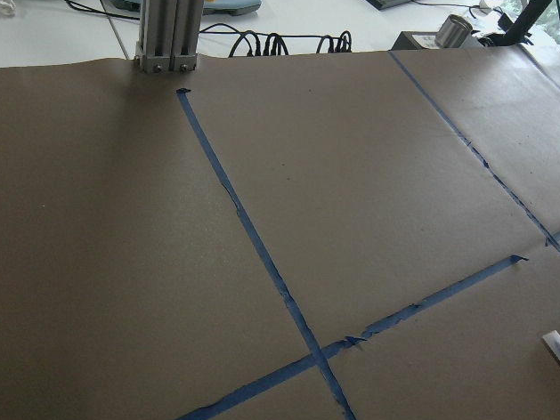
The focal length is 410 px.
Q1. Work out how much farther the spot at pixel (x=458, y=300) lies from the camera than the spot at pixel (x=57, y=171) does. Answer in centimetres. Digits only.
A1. 5.8

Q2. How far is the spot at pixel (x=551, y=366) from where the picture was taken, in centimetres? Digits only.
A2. 43.1

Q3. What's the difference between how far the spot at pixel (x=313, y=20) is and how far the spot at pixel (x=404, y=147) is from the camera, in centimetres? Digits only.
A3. 33.8

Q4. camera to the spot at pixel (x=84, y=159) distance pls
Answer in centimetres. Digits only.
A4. 40.3

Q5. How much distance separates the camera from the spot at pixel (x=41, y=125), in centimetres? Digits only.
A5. 41.1

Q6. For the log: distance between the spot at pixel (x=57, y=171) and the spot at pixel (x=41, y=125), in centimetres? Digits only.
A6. 6.1

